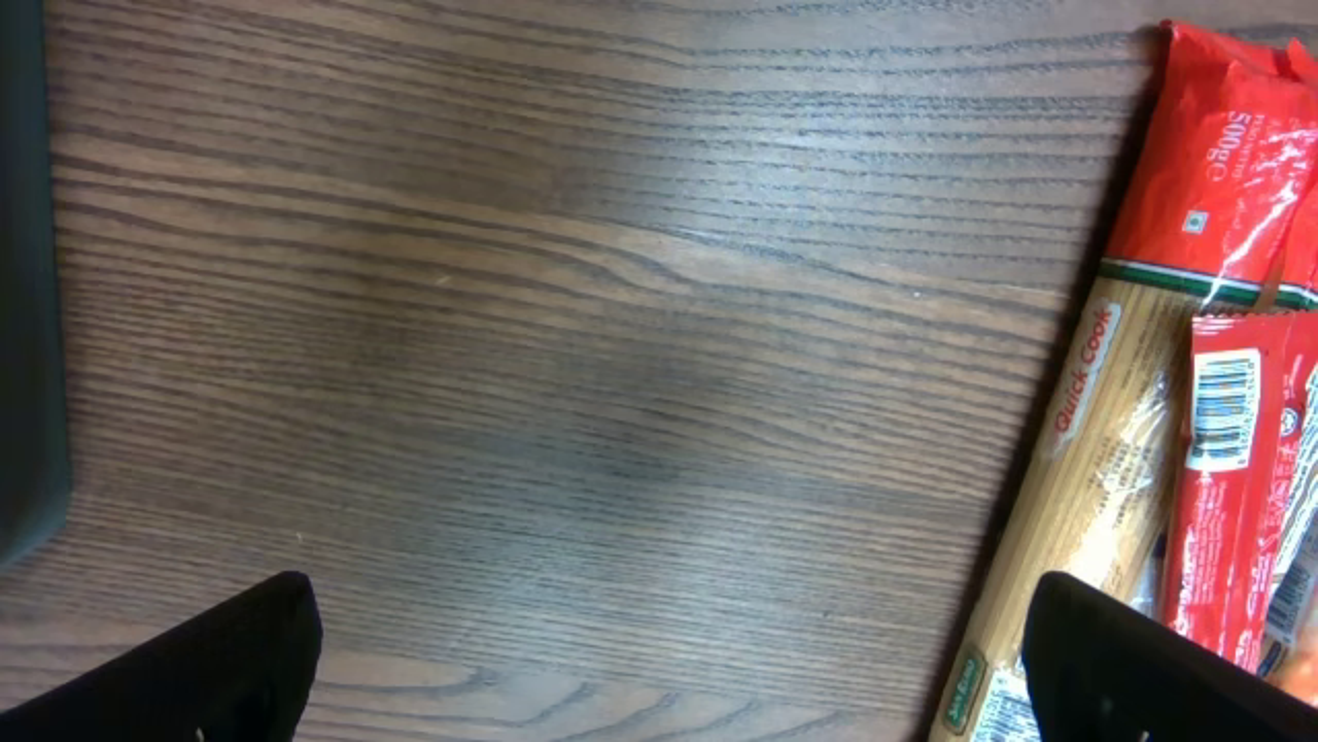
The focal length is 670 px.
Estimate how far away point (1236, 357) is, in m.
0.171
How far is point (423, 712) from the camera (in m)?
0.245
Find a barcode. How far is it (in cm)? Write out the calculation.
Pixel: (1224, 405)
Edges: (1219, 470), (1229, 351)
Size in the image = sqrt((1229 - 1219)^2 + (470 - 351)^2) = 119 px
Real size: about 3.3 cm
Depth = focal length * real size / size in the image = 670 * 3.3 / 119 = 18.6 cm
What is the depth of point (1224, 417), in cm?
17.5
